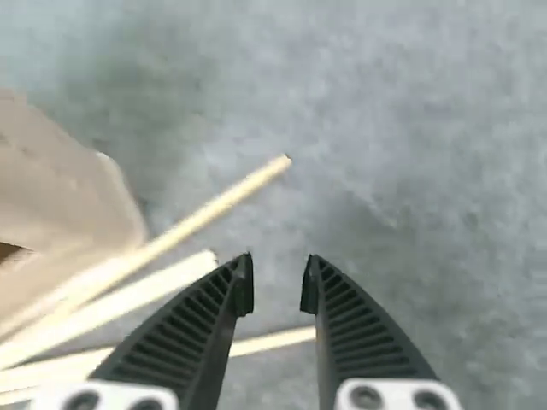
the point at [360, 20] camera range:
0.229 m
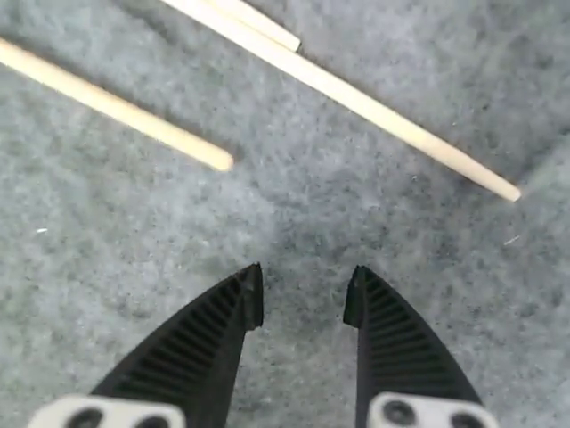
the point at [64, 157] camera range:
0.119 m
